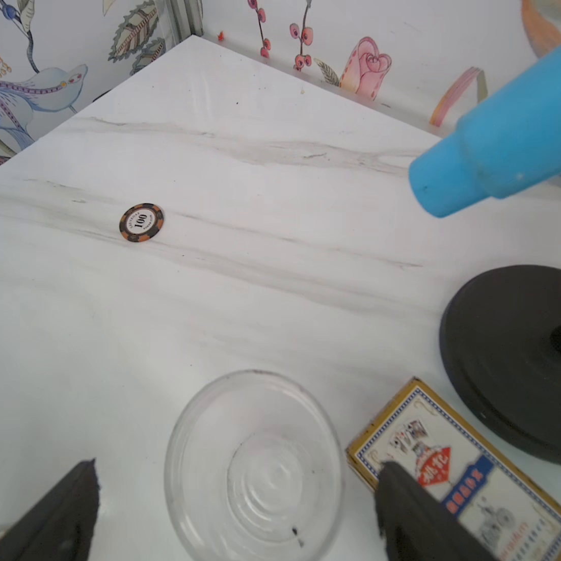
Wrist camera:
1. A rangefinder aimed at the poker chip at pixel (140, 222) accidentally measured the empty jar instead. Is the resulting reading for the poker chip at pixel (140, 222) too high or too low? Format: JSON
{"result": "too low"}
2. The microphone stand at pixel (553, 371) would end up on which side, right or left, if the picture were turned through 360°? Format: JSON
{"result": "right"}
3. Compared with the spot now at the image centre, does the card box at pixel (462, 492) slip out of the picture later or earlier when the camera turns right? Format: JSON
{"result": "later"}
4. Would a block dropped immediately to the image-left of the poker chip at pixel (140, 222) crowd the space between the poker chip at pixel (140, 222) and the empty jar? Format: JSON
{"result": "no"}
5. A hand reaching in from which edge of the photo is less likely to knock the card box at pixel (462, 492), right or left? Format: JSON
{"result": "left"}
6. If a horizontal line swept up the image from its bottom edge, which would it touch first, the empty jar or the poker chip at pixel (140, 222)? Format: JSON
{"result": "the empty jar"}
